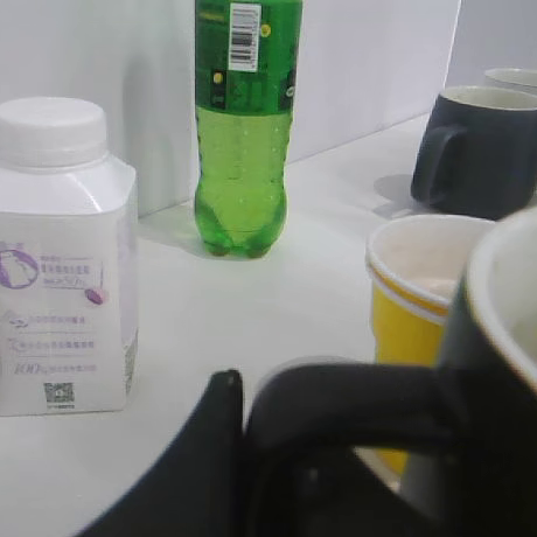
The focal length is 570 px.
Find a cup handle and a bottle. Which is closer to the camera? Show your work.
Cup handle: at (427, 192), depth ~ 41.6 cm
Bottle: at (246, 40), depth ~ 30.4 cm
Depths: 30.4 < 41.6
Closer: bottle
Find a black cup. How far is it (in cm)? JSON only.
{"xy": [480, 158], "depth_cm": 41.7}
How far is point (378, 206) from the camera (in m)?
0.460
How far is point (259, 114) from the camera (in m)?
0.324
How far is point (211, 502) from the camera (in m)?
0.071
